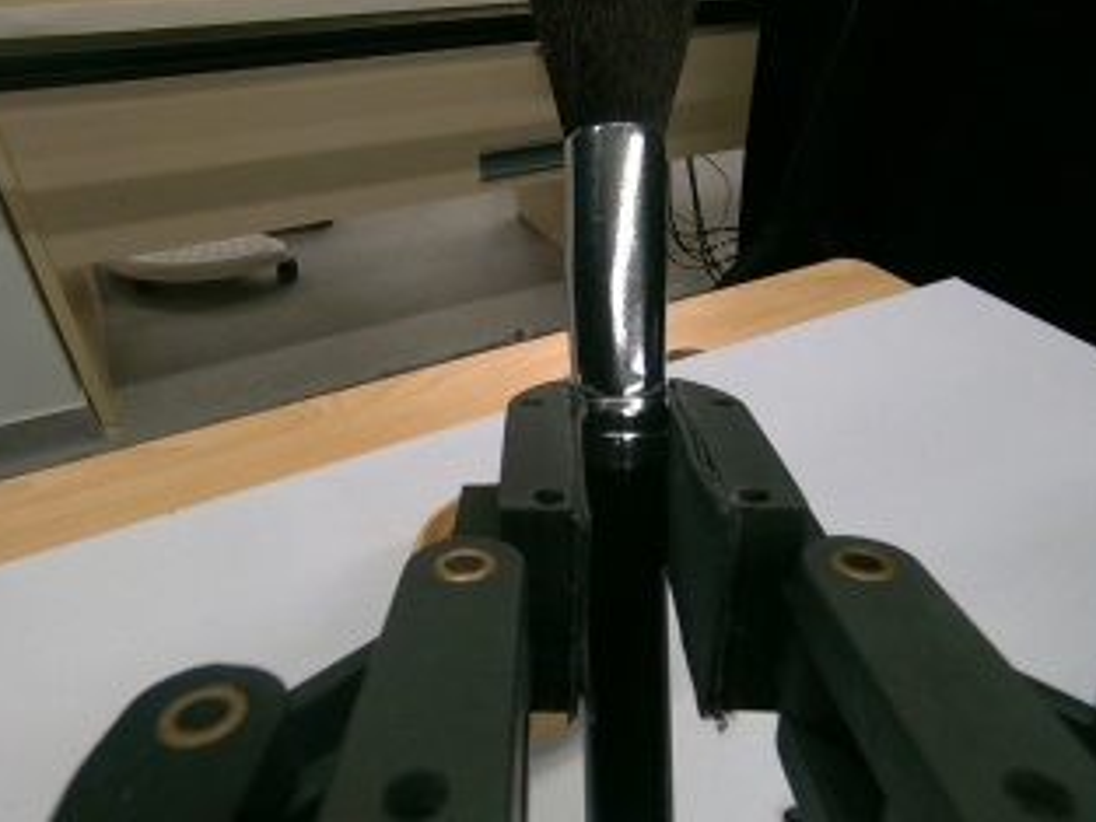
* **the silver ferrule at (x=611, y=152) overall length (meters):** 0.039
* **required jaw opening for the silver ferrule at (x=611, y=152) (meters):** 0.011
